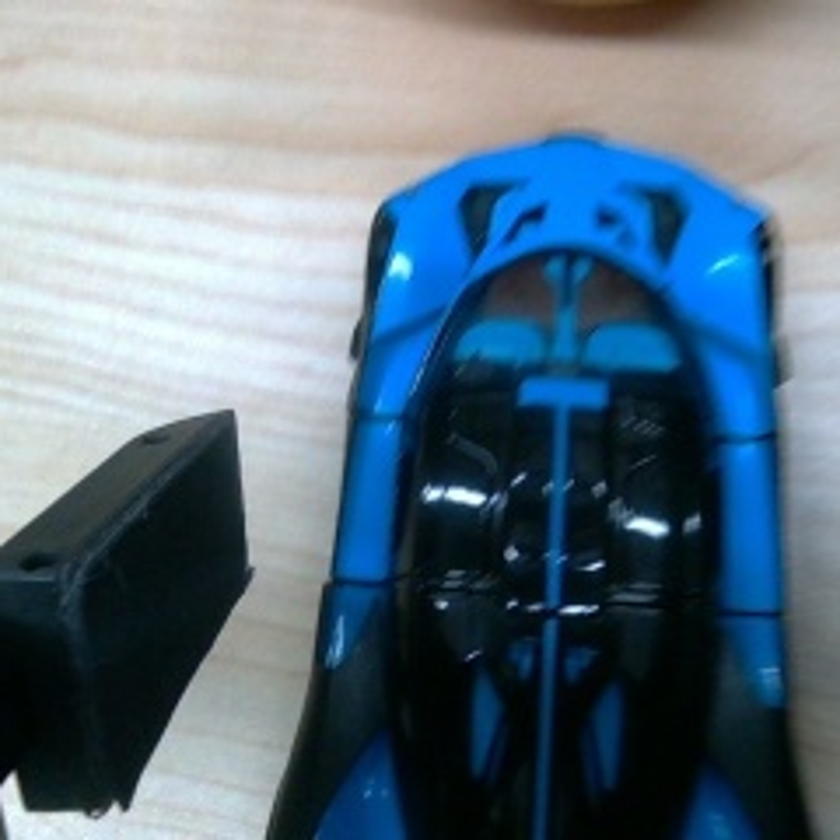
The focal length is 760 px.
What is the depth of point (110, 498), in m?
0.072
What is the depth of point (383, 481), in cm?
9.2
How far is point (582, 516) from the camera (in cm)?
8.9
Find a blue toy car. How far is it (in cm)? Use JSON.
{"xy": [544, 701], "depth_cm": 8.4}
